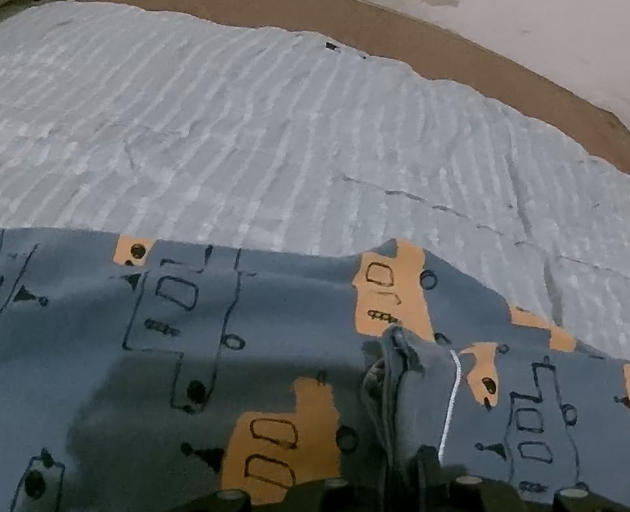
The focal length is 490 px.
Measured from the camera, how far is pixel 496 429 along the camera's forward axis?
7.10 inches

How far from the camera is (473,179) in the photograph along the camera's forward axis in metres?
0.39

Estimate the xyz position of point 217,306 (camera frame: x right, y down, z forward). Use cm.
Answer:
(-4.0, 2.0, 19.3)

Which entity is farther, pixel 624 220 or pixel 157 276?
pixel 624 220

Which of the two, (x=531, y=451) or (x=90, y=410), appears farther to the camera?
(x=531, y=451)

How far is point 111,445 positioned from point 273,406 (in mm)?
62

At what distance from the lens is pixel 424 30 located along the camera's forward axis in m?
1.10

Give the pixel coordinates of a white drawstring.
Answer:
(450, 408)

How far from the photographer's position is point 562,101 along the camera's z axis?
1.06m

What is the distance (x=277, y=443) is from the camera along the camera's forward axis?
161 millimetres

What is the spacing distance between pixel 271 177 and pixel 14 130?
7.64 inches

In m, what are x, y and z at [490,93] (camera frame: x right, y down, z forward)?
(0.316, -0.320, 0.843)

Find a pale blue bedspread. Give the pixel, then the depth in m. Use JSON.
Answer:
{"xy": [267, 121], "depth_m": 0.368}

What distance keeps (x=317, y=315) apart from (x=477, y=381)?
7.6 centimetres

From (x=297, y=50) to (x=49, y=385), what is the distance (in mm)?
450

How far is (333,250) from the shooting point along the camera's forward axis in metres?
0.27

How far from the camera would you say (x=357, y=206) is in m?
0.31

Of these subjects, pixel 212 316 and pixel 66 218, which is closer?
pixel 212 316

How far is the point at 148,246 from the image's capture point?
21.0 cm
